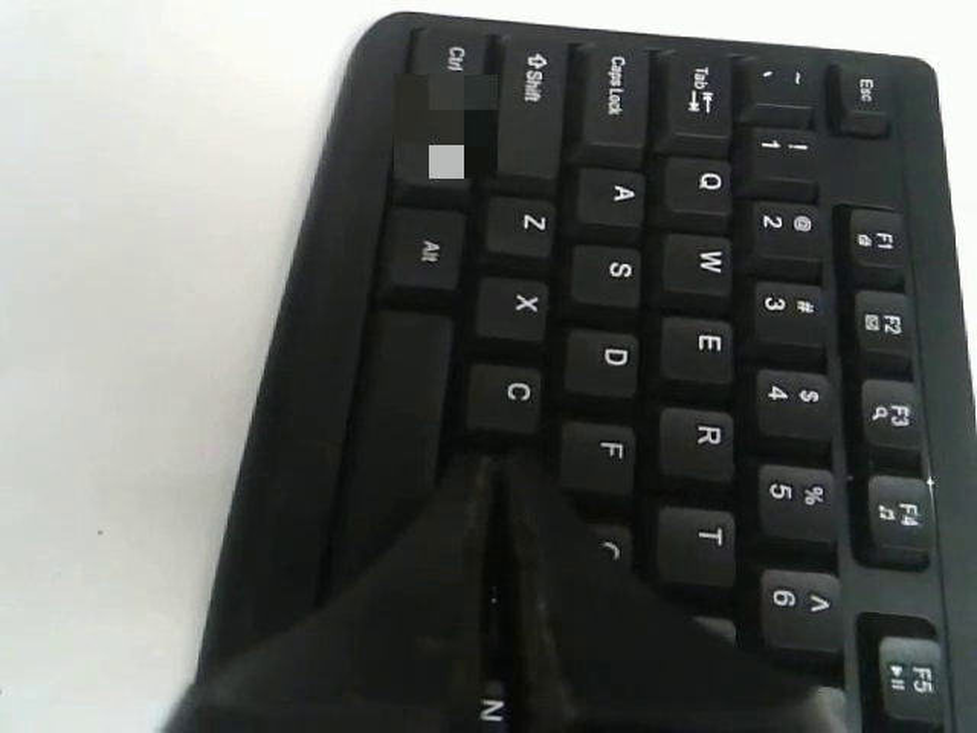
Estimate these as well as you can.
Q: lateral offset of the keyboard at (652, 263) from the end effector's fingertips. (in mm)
34 millimetres to the right
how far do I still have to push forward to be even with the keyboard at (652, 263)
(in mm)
53 millimetres
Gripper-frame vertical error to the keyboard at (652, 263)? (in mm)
33 millimetres up
